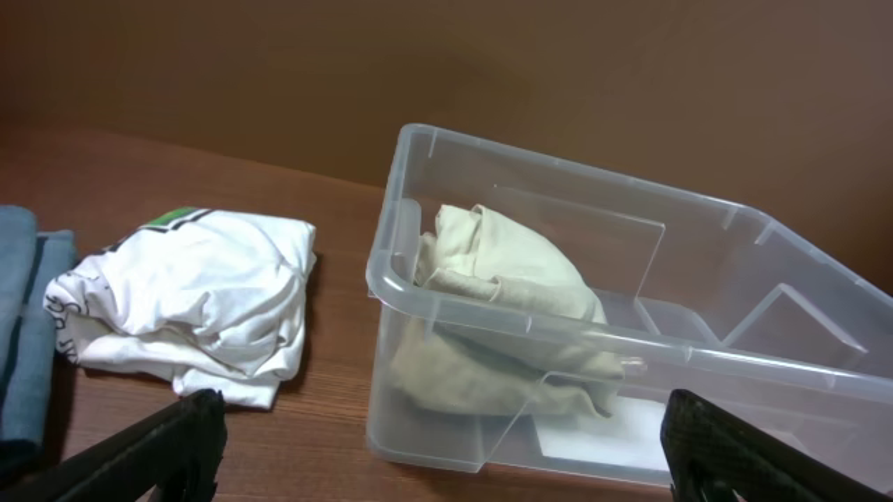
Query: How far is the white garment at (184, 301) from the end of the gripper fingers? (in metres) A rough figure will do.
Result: Looks like 0.24 m.
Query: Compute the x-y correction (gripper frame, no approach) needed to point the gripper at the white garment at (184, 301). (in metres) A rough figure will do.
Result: It's 0.16 m to the left and 0.08 m down.
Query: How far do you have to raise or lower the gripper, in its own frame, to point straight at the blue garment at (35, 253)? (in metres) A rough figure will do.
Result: For the arm to point straight at the blue garment at (35, 253), its up/down shift in the gripper's frame is 0.06 m down.
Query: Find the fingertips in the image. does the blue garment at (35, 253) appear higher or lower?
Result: In the image, the blue garment at (35, 253) appears higher than the fingertips.
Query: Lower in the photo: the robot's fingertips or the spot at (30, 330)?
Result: The robot's fingertips are lower in the photo.
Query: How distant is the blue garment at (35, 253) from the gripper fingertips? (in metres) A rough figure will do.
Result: Approximately 0.35 m.
